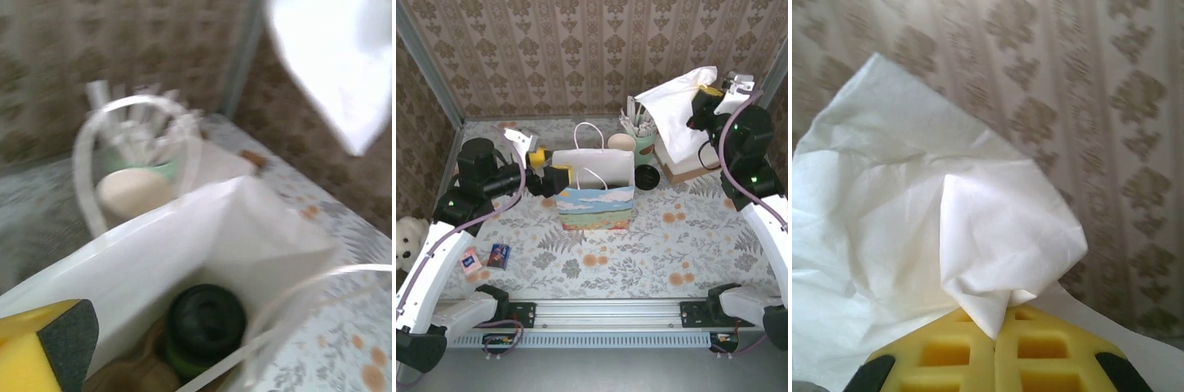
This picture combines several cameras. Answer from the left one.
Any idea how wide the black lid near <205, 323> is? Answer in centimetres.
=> 8.1 centimetres
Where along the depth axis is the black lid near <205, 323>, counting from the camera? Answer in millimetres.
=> 332 millimetres
